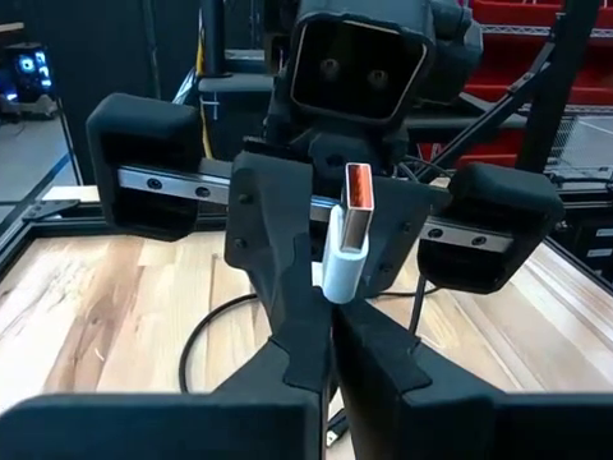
When pixel x=35, y=244 and the white USB plug at x=348, y=237 are compared by camera distance, the farther is pixel x=35, y=244.
The distance of the white USB plug at x=348, y=237 from pixel x=69, y=170 is about 3400 mm.
Checking pixel x=181, y=173 against pixel x=46, y=311, the farther from the camera turns out to be pixel x=46, y=311.
The real-world distance between pixel x=584, y=377 and pixel x=93, y=82 is approximately 2445 mm.
Relative to the camera, pixel x=69, y=170 is deeper than pixel x=353, y=298 by 2875 mm.
Of pixel x=584, y=377 and pixel x=93, y=82, the shallower in depth is pixel x=584, y=377.
Measured point to point, pixel x=46, y=311 and pixel x=35, y=244 are 155 mm apart.
